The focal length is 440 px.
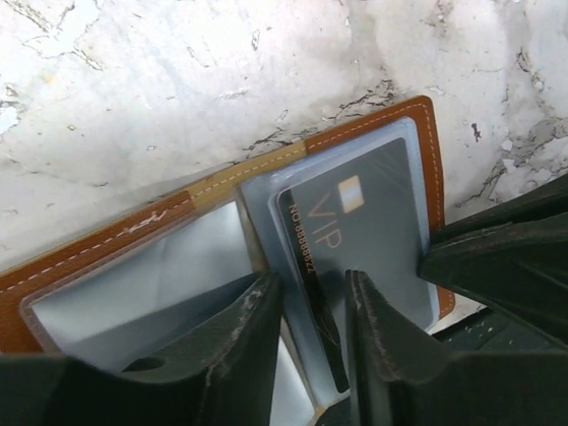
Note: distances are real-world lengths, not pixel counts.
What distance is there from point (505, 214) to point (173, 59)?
0.125 meters

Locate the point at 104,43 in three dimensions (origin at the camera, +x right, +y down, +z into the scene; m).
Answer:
(-0.046, -0.043, 0.119)

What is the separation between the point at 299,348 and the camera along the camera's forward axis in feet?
0.516

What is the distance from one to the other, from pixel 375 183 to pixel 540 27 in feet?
0.436

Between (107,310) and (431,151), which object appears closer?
(107,310)

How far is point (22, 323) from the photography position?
0.118 m

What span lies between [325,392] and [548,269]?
9.4 centimetres

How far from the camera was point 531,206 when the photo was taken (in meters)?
0.151

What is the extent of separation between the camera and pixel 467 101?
189mm

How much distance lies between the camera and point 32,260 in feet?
0.390

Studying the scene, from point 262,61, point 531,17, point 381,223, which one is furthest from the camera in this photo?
point 531,17

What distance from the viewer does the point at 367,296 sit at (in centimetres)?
11.1

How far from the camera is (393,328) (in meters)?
0.090

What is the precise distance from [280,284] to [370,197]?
0.155 feet

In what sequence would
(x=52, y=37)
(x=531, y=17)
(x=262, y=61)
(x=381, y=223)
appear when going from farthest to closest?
1. (x=531, y=17)
2. (x=381, y=223)
3. (x=262, y=61)
4. (x=52, y=37)

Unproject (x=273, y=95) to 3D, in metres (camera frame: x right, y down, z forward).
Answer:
(-0.003, -0.038, 0.144)

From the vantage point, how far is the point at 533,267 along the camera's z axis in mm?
146

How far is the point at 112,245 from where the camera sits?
0.125 m

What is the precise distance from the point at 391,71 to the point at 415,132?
25 mm

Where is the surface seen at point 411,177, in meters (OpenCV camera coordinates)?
(0.049, -0.014, 0.166)

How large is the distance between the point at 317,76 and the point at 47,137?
0.083m

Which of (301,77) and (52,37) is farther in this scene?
(301,77)

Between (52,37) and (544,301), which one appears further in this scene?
(544,301)
